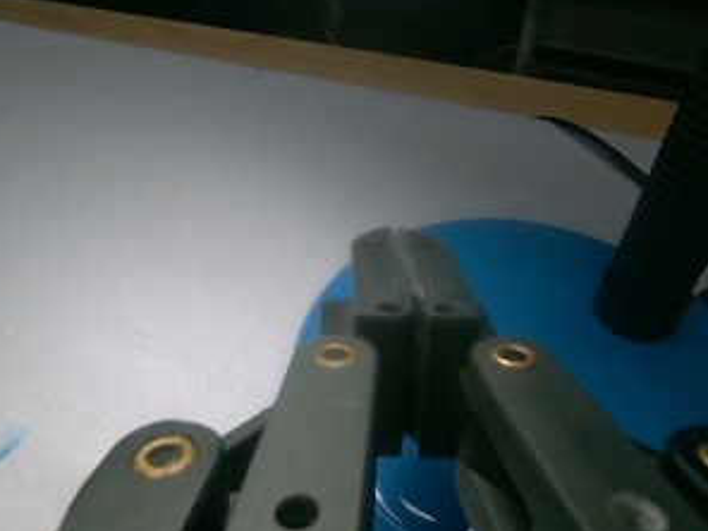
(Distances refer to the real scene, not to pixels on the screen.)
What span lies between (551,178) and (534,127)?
5.0 cm

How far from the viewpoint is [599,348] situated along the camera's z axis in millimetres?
154

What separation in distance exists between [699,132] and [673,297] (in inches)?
1.93

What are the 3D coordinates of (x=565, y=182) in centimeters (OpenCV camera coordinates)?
(10.5, -4.1, 25.8)

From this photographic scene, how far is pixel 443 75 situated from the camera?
0.379 m

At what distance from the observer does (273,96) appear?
32.8 centimetres

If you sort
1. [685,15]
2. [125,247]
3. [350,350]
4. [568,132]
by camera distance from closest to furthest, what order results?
[350,350] → [125,247] → [568,132] → [685,15]

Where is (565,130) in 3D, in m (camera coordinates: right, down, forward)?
(0.119, -0.076, 0.291)

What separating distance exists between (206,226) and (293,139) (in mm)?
81

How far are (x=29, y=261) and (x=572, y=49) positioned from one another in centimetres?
142.0

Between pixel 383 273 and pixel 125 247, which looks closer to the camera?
pixel 383 273

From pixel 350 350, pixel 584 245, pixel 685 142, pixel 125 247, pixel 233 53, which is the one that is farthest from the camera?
pixel 233 53

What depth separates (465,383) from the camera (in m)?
0.073

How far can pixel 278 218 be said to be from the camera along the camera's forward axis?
24.2cm

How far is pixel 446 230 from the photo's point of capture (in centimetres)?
19.3

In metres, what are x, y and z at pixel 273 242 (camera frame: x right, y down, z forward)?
(-0.035, -0.010, 0.230)

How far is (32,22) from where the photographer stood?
456mm

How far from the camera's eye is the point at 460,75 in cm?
37.9

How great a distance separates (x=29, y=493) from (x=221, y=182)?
15.8 cm

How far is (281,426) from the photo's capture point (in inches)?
2.30

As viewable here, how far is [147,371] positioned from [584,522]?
0.166 metres

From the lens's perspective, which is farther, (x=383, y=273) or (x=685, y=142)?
(x=685, y=142)

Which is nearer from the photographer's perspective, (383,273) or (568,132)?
(383,273)
